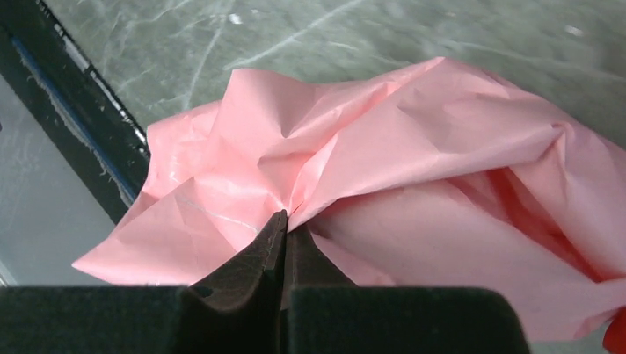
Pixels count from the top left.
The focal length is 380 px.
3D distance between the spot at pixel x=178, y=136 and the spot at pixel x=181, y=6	11 centimetres
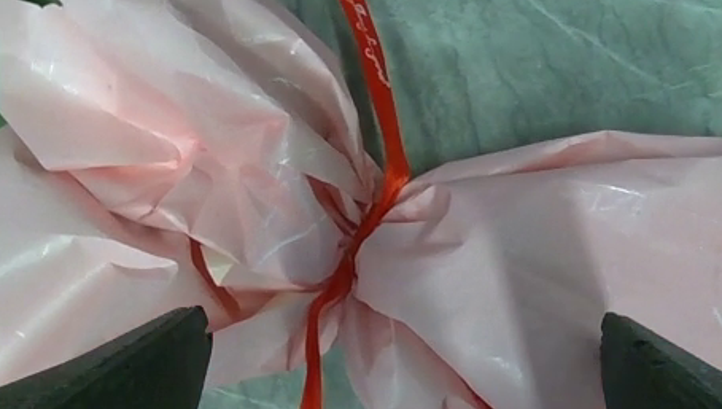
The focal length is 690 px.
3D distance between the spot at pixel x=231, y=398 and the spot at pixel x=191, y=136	9 centimetres
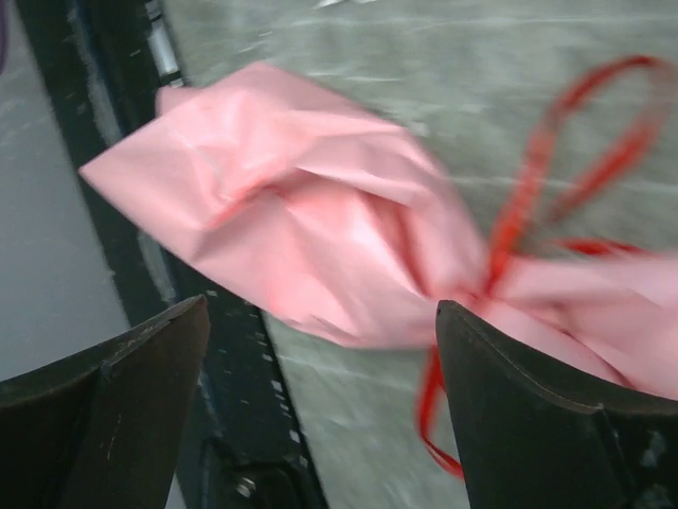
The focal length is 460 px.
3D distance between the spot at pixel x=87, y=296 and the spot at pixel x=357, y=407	24 centimetres
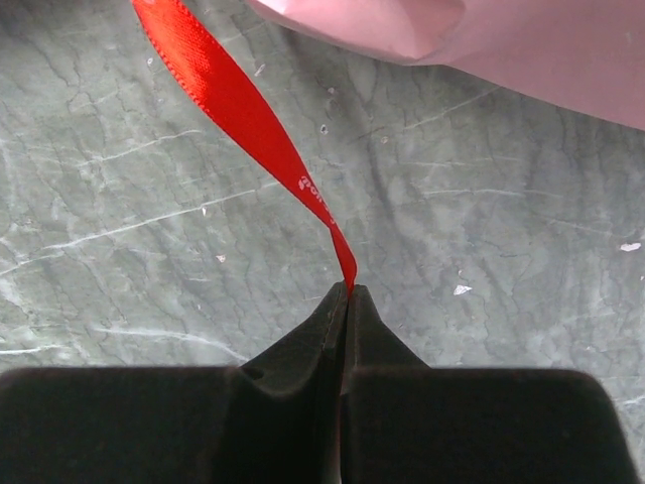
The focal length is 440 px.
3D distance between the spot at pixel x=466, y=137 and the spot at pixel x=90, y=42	11 centimetres
